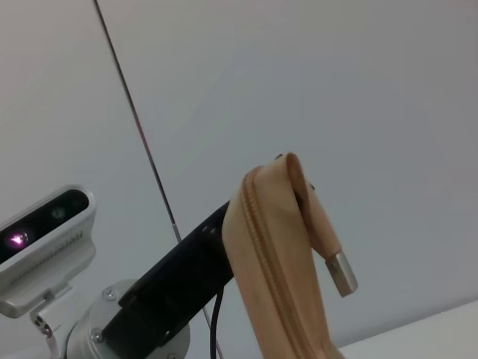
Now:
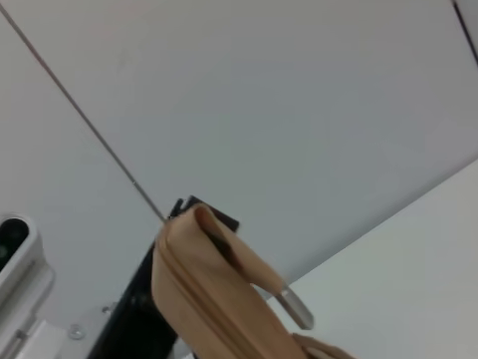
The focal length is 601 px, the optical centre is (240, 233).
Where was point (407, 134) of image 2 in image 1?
[437, 252]
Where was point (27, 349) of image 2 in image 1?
[51, 309]
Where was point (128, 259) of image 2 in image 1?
hidden
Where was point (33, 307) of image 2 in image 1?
[68, 273]
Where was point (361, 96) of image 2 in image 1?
[402, 204]
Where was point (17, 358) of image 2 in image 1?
[39, 313]
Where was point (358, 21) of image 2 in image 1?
[413, 136]
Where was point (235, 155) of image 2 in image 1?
hidden
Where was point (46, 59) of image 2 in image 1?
[129, 95]
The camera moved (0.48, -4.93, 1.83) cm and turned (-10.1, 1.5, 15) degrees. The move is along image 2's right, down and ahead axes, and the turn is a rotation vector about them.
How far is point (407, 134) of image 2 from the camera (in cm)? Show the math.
Same point in image 1: (437, 252)
Lens distortion: small
Corrected for the turn = (437, 252) rotated by (10.1, -1.5, -15) degrees = (407, 96)
Disparity in y = 96 - 134 = -38 px
Pixels from centre = 96 - 233 = -137 px
Depth = (focal length * move down - pixels from centre * move ahead) / disparity = (601 * (-4.93) - (-137) * 1.83) / (-38) = (-2962.93 - (-250.71)) / (-38) = -2712.22 / (-38) = 71.4 cm
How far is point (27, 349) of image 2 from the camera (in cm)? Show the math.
Same point in image 1: (51, 309)
Lens distortion: small
Corrected for the turn = (51, 309) rotated by (10.1, -1.5, -15) degrees = (49, 252)
Disparity in y = 252 - 349 = -97 px
Pixels from centre = 252 - 233 = 19 px
Depth = (focal length * move down - pixels from centre * move ahead) / disparity = (601 * (-4.93) - 19 * 1.83) / (-97) = (-2962.93 - 34.77) / (-97) = -2997.7 / (-97) = 30.9 cm
